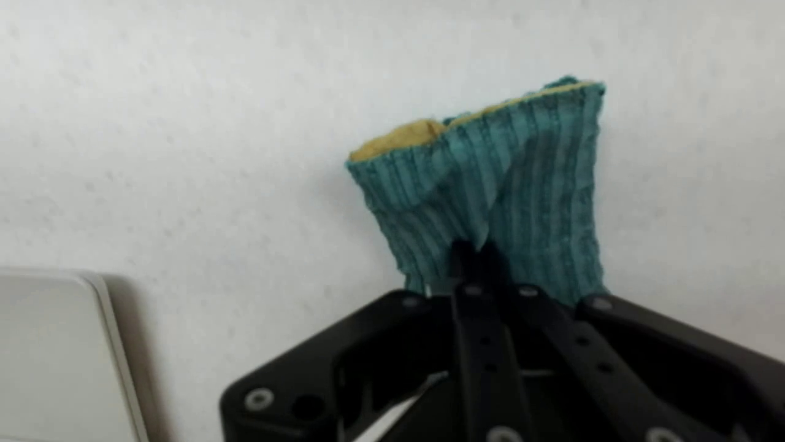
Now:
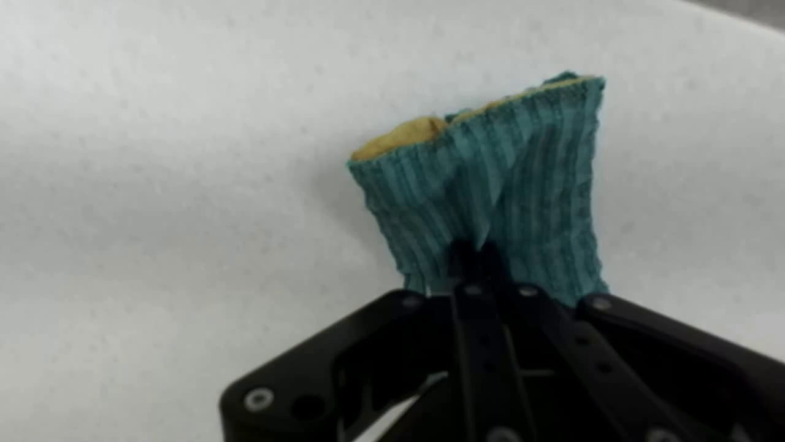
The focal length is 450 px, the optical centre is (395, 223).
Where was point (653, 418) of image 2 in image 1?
on the gripper
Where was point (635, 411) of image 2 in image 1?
on the gripper
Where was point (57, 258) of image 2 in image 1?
hidden
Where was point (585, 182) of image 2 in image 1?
moved
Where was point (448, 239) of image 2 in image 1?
moved
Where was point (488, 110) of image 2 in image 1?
moved
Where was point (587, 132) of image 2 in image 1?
moved
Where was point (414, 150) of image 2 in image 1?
moved
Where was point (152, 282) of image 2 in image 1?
hidden
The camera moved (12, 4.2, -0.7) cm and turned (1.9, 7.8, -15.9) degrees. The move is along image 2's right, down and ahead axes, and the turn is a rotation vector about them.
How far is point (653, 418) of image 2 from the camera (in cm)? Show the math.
Match in image 1: it moves with the camera, so can't triangulate
Depth by eye ≈ 7.3 cm
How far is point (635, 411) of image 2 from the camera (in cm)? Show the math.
Match in image 1: it moves with the camera, so can't triangulate
Depth by eye ≈ 7.5 cm
